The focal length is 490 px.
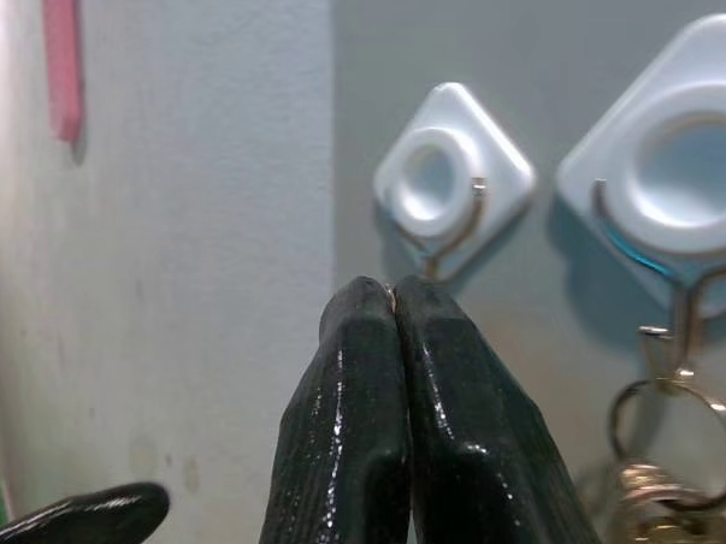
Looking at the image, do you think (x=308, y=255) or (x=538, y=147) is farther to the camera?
(x=308, y=255)

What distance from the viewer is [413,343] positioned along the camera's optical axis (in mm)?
75

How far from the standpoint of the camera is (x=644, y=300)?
3.34 inches

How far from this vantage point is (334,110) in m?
0.155

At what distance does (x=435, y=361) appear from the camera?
6.9cm

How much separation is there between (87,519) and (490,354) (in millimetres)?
168

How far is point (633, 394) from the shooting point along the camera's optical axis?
0.086 metres

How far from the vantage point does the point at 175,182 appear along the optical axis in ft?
0.875

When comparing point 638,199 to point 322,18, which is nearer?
point 638,199

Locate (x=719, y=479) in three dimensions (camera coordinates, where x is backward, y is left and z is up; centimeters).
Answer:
(-7.6, -5.5, -3.2)

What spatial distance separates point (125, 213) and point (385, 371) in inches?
13.06

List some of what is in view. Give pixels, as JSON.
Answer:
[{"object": "key ring", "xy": [676, 430]}]

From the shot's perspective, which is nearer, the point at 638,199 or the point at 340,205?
the point at 638,199

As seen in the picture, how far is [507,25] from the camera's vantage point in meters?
0.104

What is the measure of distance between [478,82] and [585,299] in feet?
0.176

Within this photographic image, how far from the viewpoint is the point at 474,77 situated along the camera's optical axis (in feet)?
0.365

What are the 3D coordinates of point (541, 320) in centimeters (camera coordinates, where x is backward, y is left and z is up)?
(-10.1, -3.7, -1.0)
